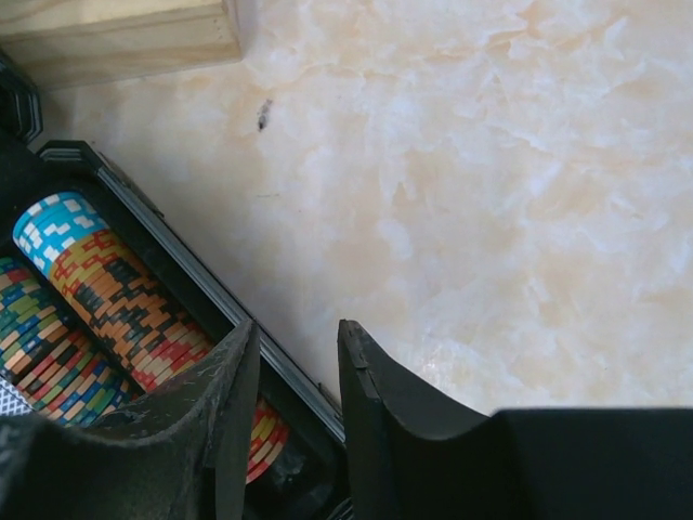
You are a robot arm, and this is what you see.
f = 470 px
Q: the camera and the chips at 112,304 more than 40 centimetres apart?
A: no
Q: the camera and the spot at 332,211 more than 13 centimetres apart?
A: yes
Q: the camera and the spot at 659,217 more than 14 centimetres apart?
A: yes
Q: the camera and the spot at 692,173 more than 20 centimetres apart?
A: yes
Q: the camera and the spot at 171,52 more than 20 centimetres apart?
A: yes
